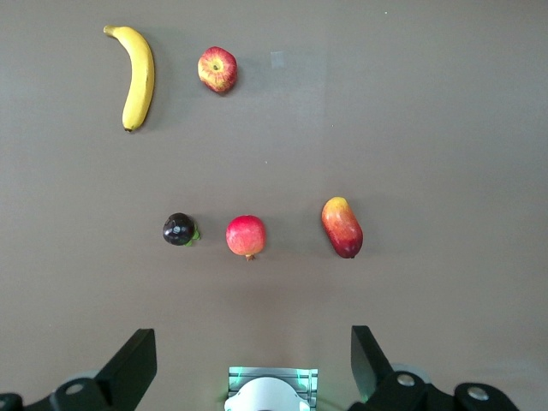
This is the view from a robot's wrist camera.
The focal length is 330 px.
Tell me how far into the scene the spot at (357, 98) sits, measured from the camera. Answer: about 63.0 centimetres
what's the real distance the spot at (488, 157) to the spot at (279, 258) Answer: about 45.9 centimetres
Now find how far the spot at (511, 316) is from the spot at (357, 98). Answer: about 56.7 centimetres
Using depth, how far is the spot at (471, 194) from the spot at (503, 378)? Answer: about 42.4 centimetres
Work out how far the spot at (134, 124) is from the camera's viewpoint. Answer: about 61.8 centimetres
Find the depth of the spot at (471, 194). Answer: about 65.9 centimetres
